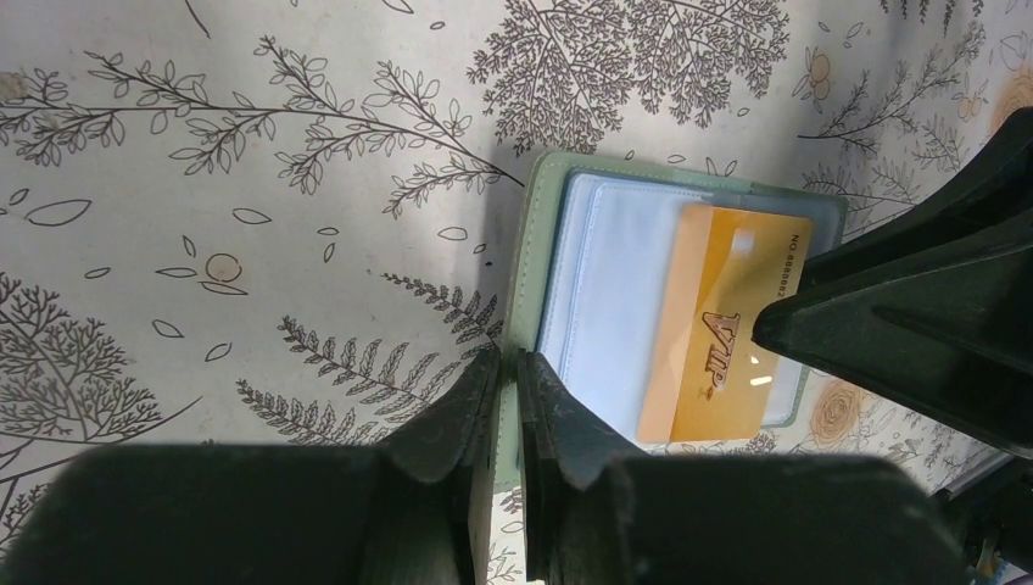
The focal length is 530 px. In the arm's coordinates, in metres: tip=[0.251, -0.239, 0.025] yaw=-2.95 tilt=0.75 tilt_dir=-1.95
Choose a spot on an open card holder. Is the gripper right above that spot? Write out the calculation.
Open card holder: pixel (532, 268)
Spot straight below the gripper: (506, 360)
Gap right in the picture: about 0.007 m
Gap up in the picture: about 0.027 m
Picture right, in the arm's axes = (cos(yaw), sin(yaw)) = (cos(-2.95), sin(-2.95)) = (-0.982, -0.190)
Picture up, in the arm's axes = (-sin(yaw), cos(yaw)) = (0.190, -0.982)
Move = gap right * picture right + gap up * picture up = 0.007 * (-0.982, -0.190) + 0.027 * (0.190, -0.982) = (-0.002, -0.028) m
Goal = tip + move = (0.251, -0.239) + (-0.002, -0.028) = (0.249, -0.267) m
Length of the move = sqrt((-0.002)^2 + (-0.028)^2) = 0.028 m
Lined up (within 0.02 m)? 0.028 >= 0.02, so no
